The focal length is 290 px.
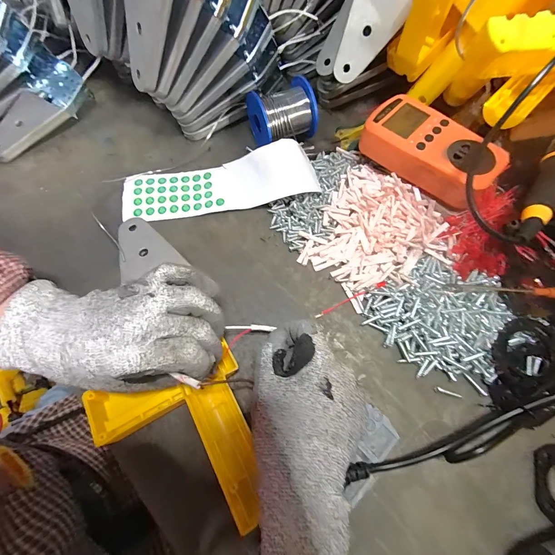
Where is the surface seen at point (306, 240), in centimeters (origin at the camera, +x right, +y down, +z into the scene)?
(3.1, -3.9, 30.2)

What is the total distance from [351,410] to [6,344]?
0.239m

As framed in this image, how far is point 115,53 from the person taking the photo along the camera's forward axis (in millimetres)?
310

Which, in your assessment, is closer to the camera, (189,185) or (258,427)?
(258,427)

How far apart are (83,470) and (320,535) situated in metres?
0.290

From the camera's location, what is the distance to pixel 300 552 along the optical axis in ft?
0.501

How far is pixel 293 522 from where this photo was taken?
15.8 cm

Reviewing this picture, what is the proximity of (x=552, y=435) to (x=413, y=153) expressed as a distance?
0.267 m

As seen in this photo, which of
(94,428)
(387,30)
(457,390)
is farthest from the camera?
(387,30)

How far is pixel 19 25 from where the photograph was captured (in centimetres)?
34.2

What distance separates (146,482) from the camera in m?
0.226

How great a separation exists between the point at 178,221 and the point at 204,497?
25.5 cm

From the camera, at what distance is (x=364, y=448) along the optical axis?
0.237 meters

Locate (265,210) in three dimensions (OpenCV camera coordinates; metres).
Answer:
(-0.013, -0.075, 0.319)

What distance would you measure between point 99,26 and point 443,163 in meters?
0.361

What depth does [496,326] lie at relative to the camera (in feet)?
0.843

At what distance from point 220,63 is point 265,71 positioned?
58mm

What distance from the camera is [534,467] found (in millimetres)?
230

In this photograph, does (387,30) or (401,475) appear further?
(387,30)

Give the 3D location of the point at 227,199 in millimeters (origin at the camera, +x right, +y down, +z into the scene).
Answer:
(-55, -86, 319)

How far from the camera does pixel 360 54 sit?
1.033 ft

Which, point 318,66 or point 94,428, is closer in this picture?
point 94,428

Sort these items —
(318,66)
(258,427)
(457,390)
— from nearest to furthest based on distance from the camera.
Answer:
(258,427) < (457,390) < (318,66)
